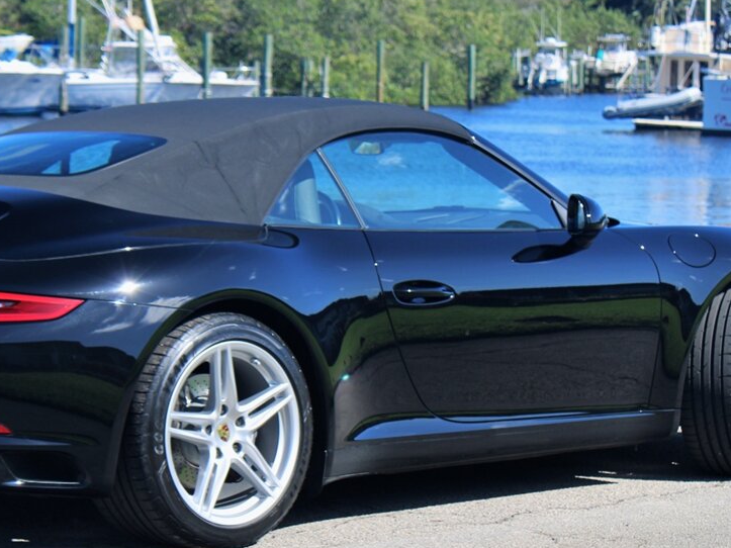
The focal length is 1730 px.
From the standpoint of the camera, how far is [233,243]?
5.20 metres

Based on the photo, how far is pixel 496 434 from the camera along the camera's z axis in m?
5.82

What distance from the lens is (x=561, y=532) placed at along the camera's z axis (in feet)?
18.2

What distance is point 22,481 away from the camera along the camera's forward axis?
4.75 m

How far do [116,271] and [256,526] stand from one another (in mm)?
893

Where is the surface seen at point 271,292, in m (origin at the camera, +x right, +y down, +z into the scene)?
(-0.28, 0.06, 5.15)

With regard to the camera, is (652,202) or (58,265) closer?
(58,265)

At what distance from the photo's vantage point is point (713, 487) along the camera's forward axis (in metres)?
6.39

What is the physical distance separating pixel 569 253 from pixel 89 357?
202cm

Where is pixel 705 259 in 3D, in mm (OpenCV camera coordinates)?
(1248, -53, 6439)

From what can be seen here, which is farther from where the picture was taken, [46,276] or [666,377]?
[666,377]

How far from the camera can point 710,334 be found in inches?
253

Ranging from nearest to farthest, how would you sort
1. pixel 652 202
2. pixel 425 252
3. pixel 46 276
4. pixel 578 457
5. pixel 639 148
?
pixel 46 276 < pixel 425 252 < pixel 578 457 < pixel 652 202 < pixel 639 148

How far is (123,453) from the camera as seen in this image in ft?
15.8

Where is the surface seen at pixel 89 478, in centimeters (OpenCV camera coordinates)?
(-77, 57, 477)

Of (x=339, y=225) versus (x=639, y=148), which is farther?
(x=639, y=148)

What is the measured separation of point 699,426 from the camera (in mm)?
6405

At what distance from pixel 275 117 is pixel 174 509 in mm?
1443

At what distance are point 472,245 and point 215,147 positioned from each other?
3.09 ft

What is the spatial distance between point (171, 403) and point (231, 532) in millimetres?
461

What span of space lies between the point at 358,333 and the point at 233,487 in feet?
2.03

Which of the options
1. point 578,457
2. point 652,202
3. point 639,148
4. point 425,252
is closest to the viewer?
point 425,252

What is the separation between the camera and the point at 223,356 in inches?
199
